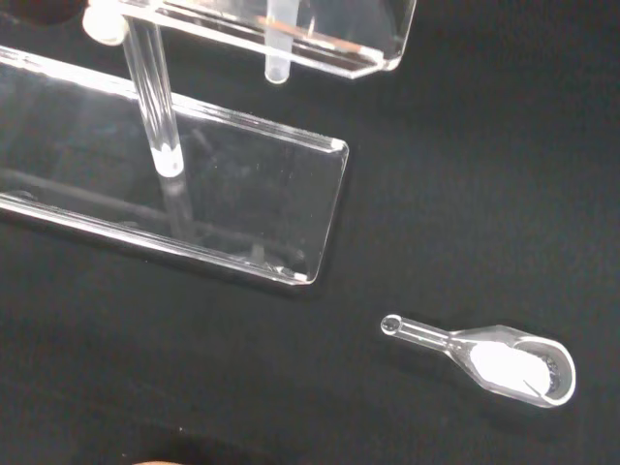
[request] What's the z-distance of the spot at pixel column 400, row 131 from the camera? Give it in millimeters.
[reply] 381 millimeters
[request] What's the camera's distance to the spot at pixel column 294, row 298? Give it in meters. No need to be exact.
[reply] 0.33 meters
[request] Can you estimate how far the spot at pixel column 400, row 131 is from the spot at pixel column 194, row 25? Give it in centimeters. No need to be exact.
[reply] 23 centimeters
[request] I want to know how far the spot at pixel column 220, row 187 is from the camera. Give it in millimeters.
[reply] 350 millimeters
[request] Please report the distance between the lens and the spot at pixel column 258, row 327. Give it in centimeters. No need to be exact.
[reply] 32 centimeters
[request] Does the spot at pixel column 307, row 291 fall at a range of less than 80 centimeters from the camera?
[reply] yes
